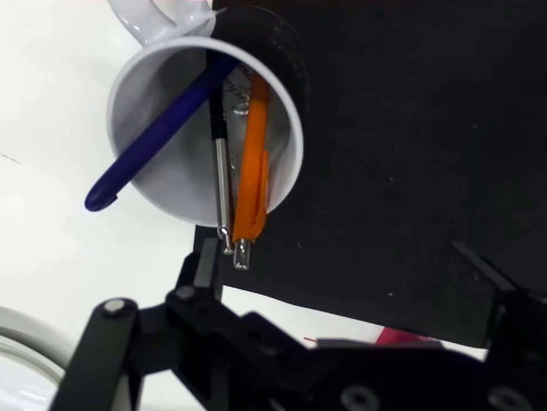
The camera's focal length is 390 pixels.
estimated depth of the black-and-silver pen seen at (221, 168) (centimeters) ... 20
the point at (421, 281) vs the cursive lettering seen at (235, 86) nearer camera ... cursive lettering seen at (235, 86)
excess range of the point at (49, 309) relative to the point at (370, 176) (centimeters) ... 14
3D dist the coffee mug seen at (177, 191) to the orange pen seen at (253, 162) (centimeters) ... 5
measured distance the cursive lettering seen at (235, 86) to the black-and-silver pen seen at (221, 168) (centimeters) ... 7
camera depth of the orange pen seen at (253, 162) (centimeters) ... 19
